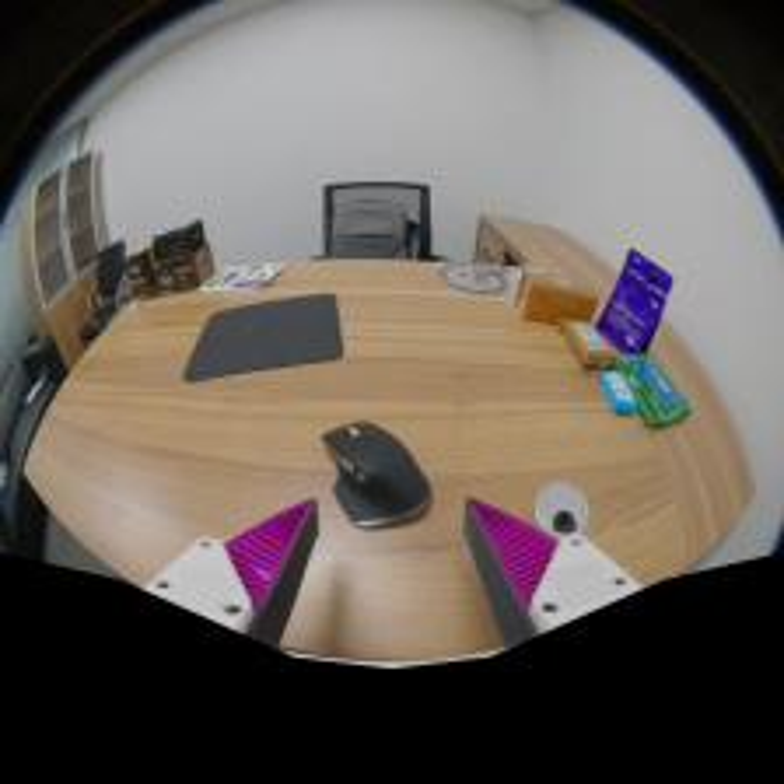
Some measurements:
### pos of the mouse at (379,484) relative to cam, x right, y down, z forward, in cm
-1.1, 7.8, 24.8

